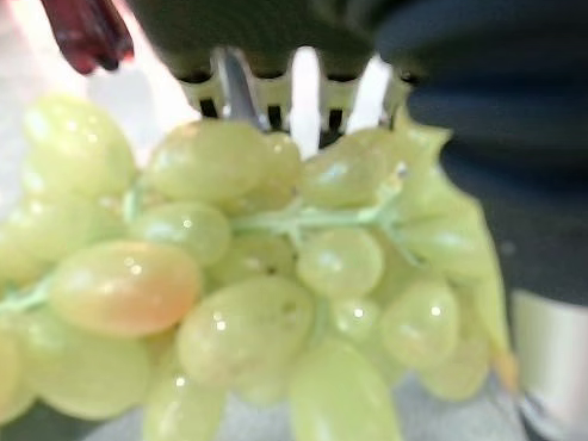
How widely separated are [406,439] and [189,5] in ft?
0.345

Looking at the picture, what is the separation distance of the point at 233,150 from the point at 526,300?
0.082m

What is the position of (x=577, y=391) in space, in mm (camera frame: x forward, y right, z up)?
(63, 50, -30)

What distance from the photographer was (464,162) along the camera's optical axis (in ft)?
0.204

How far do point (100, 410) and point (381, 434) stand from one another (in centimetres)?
7.3

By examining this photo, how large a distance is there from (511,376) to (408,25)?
0.243 feet

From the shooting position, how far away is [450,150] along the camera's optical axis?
0.065 meters

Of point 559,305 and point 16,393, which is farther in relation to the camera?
point 16,393

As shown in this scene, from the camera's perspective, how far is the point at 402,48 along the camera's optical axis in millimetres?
60

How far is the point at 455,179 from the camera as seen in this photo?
65 millimetres

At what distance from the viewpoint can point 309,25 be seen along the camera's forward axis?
0.272 ft

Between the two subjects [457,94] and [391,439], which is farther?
[391,439]

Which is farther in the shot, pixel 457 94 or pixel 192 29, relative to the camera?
pixel 192 29

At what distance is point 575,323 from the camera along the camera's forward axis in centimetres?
5.9

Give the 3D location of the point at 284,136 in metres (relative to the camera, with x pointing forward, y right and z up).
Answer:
(0.125, -0.003, 0.027)

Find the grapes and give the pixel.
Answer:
(237, 314)

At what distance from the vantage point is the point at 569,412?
65 millimetres

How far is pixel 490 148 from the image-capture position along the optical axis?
0.189ft
